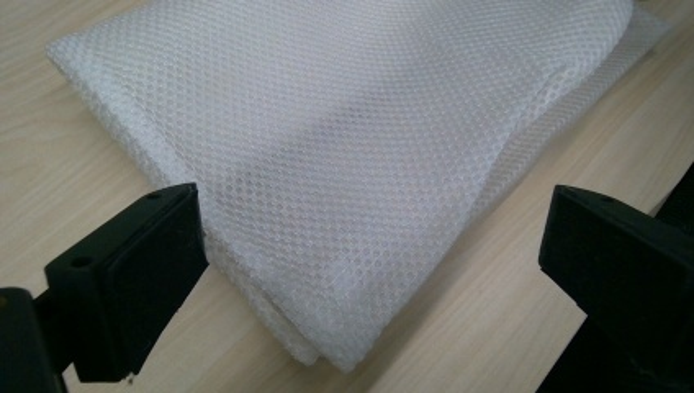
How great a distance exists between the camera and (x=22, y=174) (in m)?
0.17

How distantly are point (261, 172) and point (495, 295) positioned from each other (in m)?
0.12

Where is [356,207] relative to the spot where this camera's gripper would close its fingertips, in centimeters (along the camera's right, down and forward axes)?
(-0.6, 0.3, 4.7)

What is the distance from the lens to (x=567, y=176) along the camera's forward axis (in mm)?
196

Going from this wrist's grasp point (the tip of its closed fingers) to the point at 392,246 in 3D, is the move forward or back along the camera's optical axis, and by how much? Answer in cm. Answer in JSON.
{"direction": "forward", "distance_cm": 3.9}

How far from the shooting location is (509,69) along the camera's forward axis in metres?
0.19

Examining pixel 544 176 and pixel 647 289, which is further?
pixel 544 176

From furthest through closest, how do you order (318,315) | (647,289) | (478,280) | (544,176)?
(544,176), (478,280), (318,315), (647,289)

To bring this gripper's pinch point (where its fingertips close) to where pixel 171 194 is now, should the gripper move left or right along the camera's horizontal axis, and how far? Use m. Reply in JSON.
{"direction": "left", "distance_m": 0.051}

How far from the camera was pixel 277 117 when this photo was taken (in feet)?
0.58

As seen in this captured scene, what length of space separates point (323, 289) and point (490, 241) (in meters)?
0.09

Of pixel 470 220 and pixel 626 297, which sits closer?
pixel 626 297

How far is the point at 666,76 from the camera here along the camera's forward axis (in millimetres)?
229

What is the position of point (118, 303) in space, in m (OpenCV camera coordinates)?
(-0.039, 0.018, 0.061)

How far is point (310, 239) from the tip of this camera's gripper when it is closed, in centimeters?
5.0

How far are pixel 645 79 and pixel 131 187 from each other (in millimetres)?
309

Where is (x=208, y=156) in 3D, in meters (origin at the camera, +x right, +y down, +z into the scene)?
(-0.063, -0.018, 0.161)

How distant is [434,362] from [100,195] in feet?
0.57

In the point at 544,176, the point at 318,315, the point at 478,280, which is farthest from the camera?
the point at 544,176

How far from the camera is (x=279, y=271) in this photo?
14.4cm

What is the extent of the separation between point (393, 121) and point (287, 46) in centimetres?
7.2

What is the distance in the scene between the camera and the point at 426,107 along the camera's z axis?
185 millimetres

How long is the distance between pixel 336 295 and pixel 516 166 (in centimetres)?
11.5

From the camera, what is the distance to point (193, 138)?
0.16 m

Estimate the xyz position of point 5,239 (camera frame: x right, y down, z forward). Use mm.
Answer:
(-151, 19, 156)

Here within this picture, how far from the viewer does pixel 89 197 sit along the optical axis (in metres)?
0.17

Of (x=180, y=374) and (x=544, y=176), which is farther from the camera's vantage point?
(x=544, y=176)
